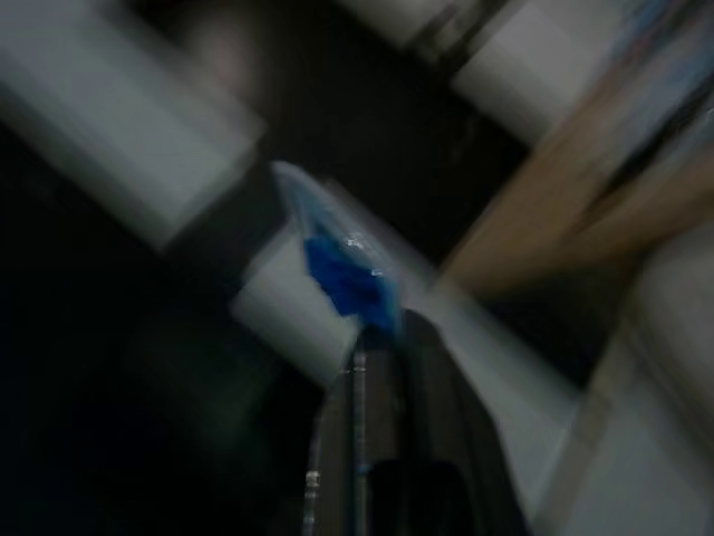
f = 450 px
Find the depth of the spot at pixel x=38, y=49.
Estimated at 89.0 centimeters.
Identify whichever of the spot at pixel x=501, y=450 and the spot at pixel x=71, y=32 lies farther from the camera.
the spot at pixel x=71, y=32
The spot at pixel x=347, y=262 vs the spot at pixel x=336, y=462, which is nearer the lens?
It looks like the spot at pixel x=336, y=462 is nearer.
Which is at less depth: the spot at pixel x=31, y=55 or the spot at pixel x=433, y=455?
The spot at pixel x=433, y=455 is nearer the lens.
